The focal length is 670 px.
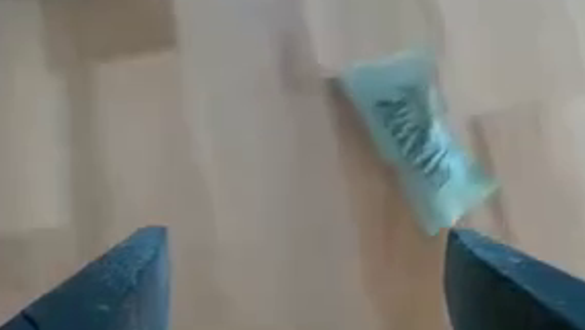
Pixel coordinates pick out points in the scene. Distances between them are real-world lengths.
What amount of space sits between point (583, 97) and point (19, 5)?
0.624 feet

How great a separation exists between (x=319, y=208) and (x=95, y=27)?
0.305 ft

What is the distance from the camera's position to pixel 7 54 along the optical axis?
8.13 inches

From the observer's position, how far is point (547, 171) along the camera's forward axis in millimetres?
223

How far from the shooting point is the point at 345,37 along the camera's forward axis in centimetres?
22.2

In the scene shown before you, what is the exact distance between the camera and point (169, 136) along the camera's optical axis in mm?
209

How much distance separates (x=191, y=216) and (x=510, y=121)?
109 millimetres

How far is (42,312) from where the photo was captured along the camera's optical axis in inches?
2.93

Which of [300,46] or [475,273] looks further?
[300,46]

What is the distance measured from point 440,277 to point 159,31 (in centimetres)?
12.0

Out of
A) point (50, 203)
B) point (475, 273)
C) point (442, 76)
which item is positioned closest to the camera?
point (475, 273)

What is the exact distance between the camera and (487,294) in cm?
9.2

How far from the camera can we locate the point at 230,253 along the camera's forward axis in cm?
20.6

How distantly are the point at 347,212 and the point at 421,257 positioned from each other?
2.7 centimetres

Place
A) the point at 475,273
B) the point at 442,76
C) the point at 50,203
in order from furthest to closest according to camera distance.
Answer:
1. the point at 442,76
2. the point at 50,203
3. the point at 475,273

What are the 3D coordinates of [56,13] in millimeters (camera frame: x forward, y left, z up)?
(211, 77, 49)

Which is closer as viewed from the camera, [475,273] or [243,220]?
[475,273]

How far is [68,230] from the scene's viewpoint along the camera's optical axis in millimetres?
201

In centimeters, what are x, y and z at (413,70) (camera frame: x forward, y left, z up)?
(22.3, -4.0, 3.2)

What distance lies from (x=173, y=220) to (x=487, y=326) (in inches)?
5.07

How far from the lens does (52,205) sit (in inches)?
7.91

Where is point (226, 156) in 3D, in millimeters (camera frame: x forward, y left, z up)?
(211, 21, 3)
